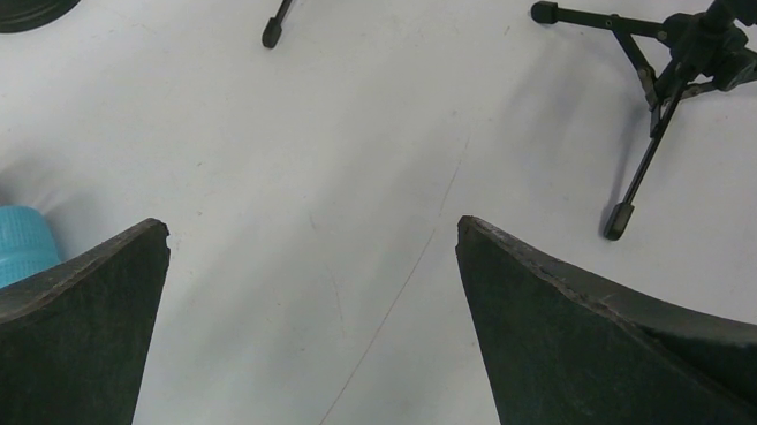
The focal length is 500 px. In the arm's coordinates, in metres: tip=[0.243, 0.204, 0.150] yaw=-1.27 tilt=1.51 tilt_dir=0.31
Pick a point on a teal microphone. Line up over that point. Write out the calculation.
Teal microphone: pixel (12, 238)
Going straight down, the gripper lands at: (336, 357)
Error right in the image: about -0.173 m
Error up in the image: about 0.051 m
Image right, in the arm's axes = (cos(yaw), sin(yaw)) = (cos(-1.27), sin(-1.27)) = (0.296, -0.955)
Image up, in the arm's axes = (-sin(yaw), cos(yaw)) = (0.955, 0.296)
Move = error right * image right + error up * image up = -0.173 * (0.296, -0.955) + 0.051 * (0.955, 0.296) = (-0.003, 0.180) m
New position = tip + move = (0.243, 0.204) + (-0.003, 0.180) = (0.240, 0.384) m
Distance to move = sqrt((-0.003)^2 + 0.180^2) = 0.180 m
Lined up to begin with (within 0.02 m)? 0.180 >= 0.02, so no
